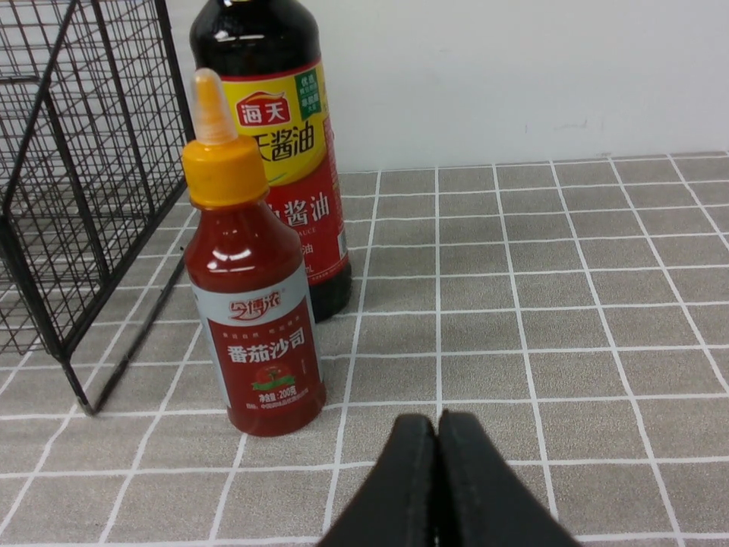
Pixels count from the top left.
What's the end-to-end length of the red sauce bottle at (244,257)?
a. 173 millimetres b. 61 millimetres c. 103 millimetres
a
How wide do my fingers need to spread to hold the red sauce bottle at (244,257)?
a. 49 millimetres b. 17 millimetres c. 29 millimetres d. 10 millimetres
a
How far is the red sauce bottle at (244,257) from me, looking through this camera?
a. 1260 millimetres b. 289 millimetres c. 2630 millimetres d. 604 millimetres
b
